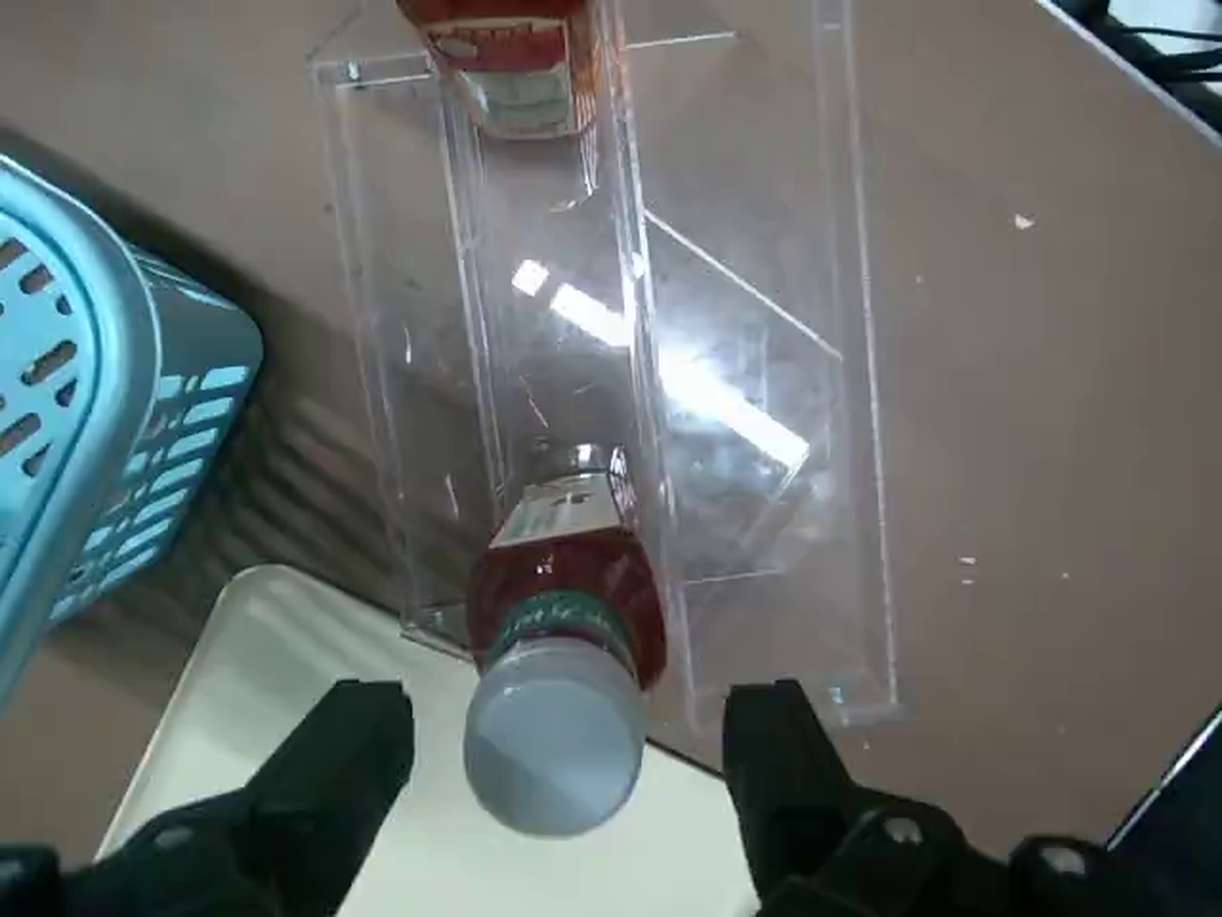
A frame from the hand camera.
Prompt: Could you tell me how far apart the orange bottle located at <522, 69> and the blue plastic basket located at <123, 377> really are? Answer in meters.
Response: Roughly 0.169m

